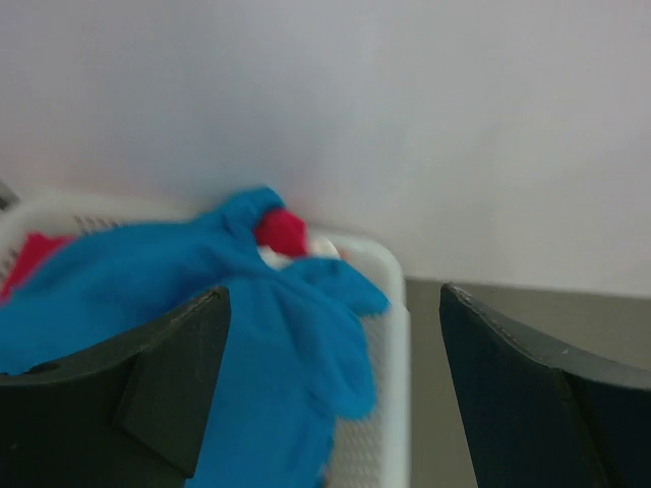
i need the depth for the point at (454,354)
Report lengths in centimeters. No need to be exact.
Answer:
13 cm
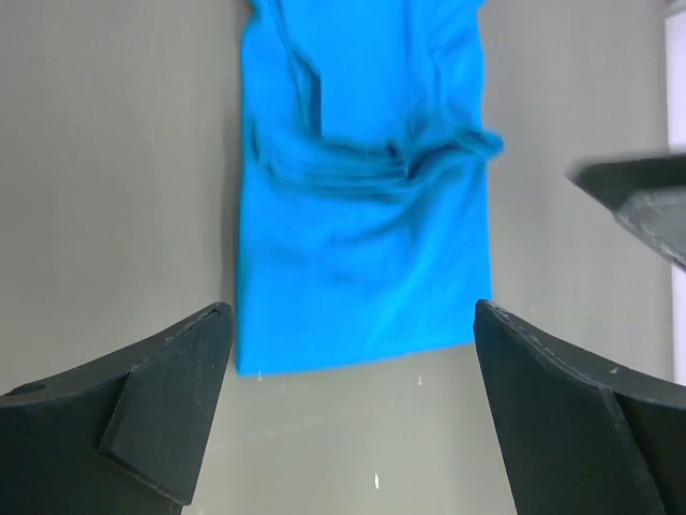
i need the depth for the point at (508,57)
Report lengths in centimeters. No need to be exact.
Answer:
44 cm
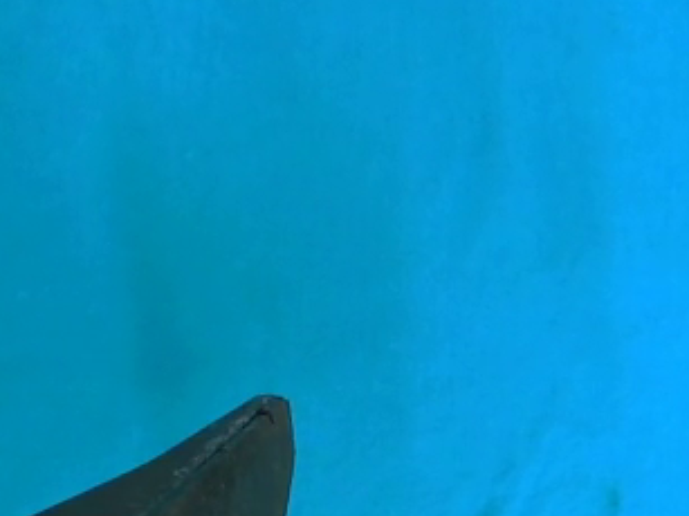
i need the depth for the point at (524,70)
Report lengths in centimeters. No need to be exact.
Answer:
27 cm
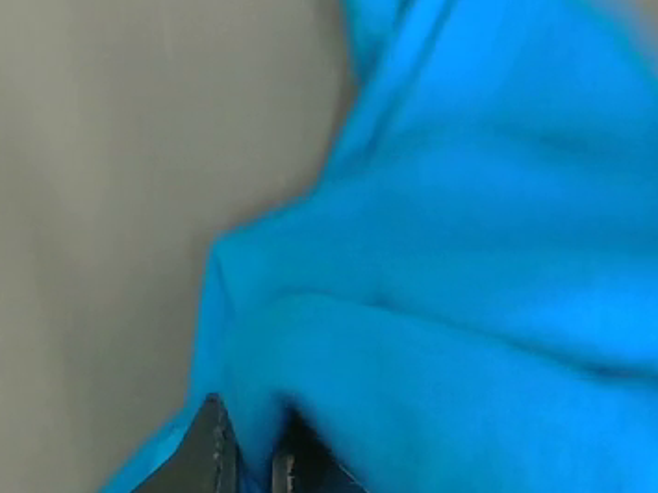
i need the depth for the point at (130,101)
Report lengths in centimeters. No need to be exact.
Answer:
18 cm
